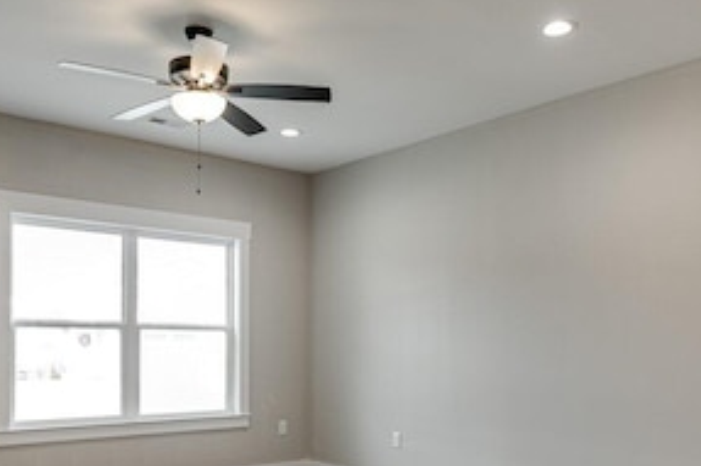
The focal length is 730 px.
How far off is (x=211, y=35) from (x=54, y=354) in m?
2.84

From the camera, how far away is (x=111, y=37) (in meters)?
3.93

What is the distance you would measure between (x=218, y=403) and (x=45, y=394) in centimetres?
144

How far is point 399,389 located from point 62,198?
9.47ft

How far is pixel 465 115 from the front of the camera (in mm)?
5119

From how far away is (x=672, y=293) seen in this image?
4.03m

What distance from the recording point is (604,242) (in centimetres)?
441

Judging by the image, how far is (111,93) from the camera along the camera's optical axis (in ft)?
15.6

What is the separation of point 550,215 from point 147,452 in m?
3.50

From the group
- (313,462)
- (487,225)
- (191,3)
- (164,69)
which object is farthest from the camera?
(313,462)

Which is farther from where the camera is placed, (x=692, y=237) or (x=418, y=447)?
(x=418, y=447)

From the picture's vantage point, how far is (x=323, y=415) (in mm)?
6332

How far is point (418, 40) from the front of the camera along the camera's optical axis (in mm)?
3924

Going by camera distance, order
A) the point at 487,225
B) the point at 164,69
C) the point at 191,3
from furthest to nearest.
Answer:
1. the point at 487,225
2. the point at 164,69
3. the point at 191,3

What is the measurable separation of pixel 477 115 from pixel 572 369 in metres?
1.84

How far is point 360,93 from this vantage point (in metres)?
4.70

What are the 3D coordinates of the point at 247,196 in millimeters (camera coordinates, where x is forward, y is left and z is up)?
(6380, 876, 280)

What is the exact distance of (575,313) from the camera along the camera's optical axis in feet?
14.7

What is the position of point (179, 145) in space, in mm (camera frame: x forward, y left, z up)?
(5953, 1349, 659)

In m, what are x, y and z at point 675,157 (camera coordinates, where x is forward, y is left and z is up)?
(4.14, -1.82, 0.40)

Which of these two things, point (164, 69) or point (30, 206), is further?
point (30, 206)

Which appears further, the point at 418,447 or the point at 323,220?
the point at 323,220

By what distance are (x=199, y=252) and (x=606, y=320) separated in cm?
341
